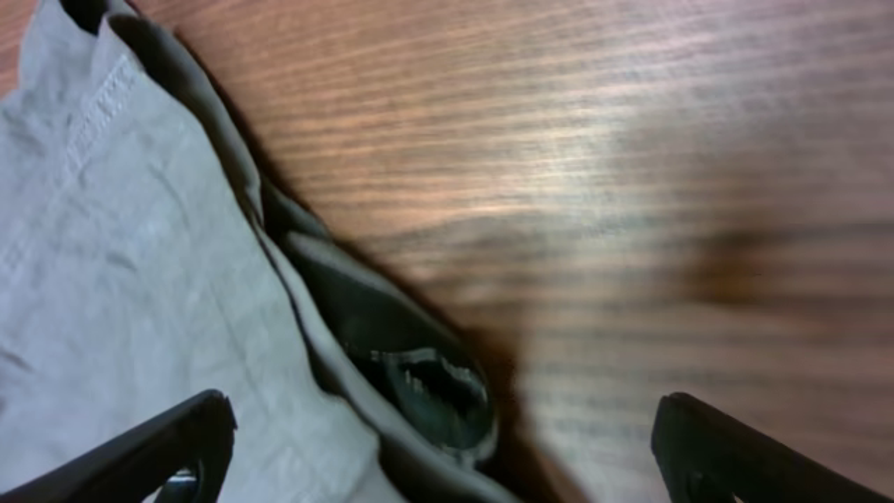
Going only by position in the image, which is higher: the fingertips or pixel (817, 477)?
The fingertips.

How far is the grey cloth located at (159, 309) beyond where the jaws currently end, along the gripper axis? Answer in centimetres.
About 10.5 cm.

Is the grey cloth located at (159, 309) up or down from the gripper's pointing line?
Down.

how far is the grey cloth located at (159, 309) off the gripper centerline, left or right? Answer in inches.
Left by 5.2 in.

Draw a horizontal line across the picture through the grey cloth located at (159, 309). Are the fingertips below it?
Yes.

